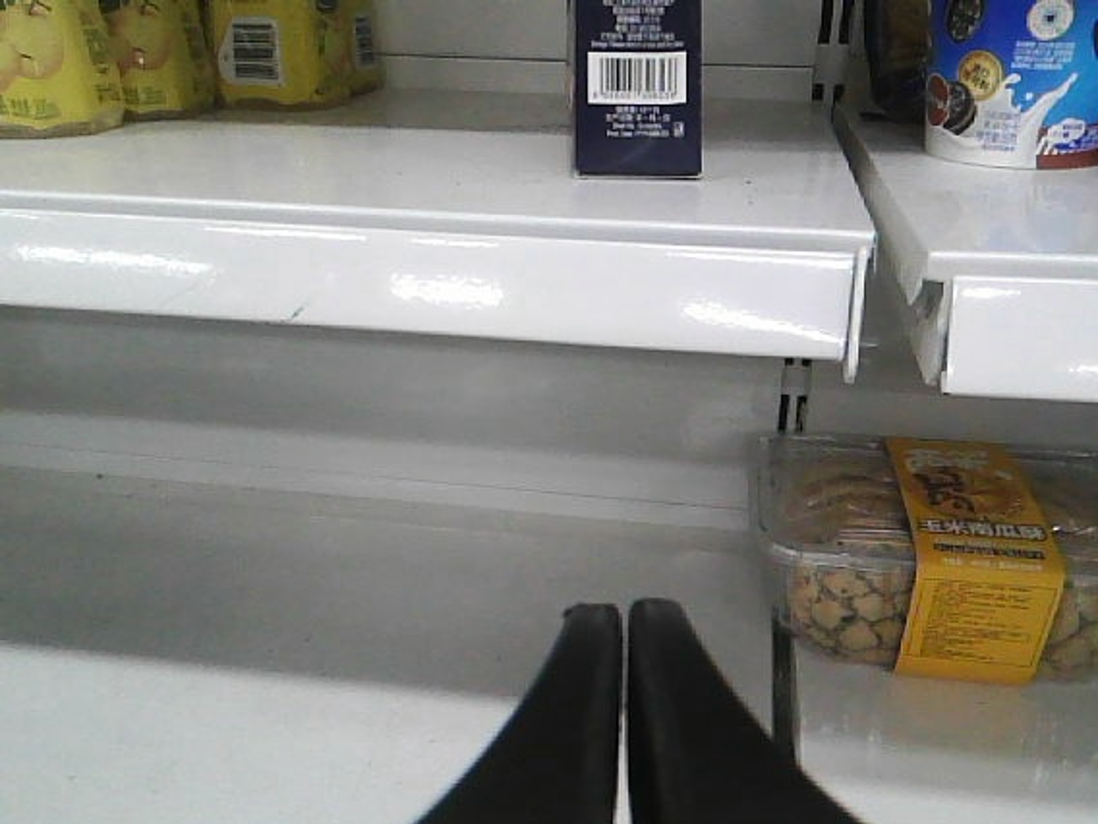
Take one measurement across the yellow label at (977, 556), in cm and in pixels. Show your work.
True span: about 14.9 cm
Edges: (974, 444), (982, 680)
Apparent span = sqrt((982 - 974)^2 + (680 - 444)^2) = 236 px
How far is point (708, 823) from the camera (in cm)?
7.1
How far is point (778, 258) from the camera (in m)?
0.255
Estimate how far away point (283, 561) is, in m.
0.658
